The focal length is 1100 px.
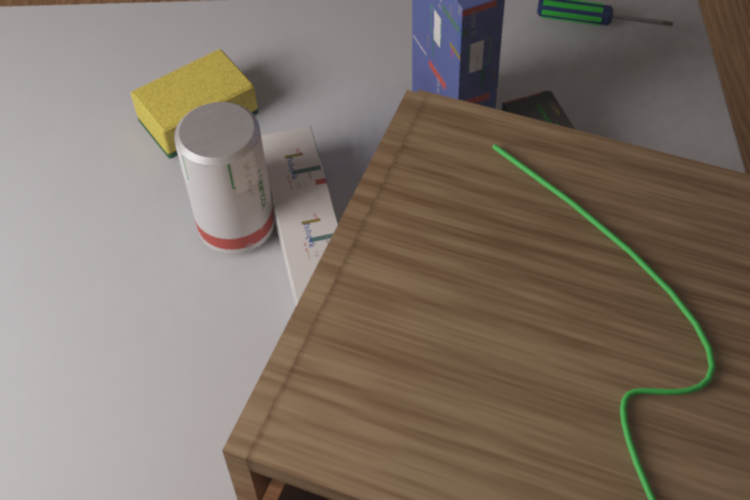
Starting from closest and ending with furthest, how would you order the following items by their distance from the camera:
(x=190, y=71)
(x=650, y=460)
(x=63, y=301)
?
(x=650, y=460) < (x=63, y=301) < (x=190, y=71)

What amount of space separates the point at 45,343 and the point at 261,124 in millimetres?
282

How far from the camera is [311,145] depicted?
3.113ft

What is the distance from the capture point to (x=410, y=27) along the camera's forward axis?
1087 mm

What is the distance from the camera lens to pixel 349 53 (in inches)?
42.05

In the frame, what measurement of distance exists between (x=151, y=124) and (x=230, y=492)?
35.5 cm

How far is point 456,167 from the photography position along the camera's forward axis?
2.365ft

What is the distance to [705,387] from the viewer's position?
619mm

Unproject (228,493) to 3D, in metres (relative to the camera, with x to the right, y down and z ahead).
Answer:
(-0.106, 0.177, 0.799)

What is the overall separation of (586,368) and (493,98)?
355 mm

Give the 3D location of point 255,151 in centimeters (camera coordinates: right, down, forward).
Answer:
(-9.2, -7.6, 84.7)

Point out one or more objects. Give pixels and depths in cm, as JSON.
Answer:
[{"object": "can", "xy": [226, 176], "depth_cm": 84.3}]

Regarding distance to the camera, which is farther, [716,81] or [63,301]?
[716,81]

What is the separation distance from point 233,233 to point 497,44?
261mm

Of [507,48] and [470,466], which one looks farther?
[507,48]

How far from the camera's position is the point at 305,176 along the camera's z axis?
0.928m

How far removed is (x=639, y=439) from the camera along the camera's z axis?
23.67 inches

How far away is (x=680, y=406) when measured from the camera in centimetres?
61.2
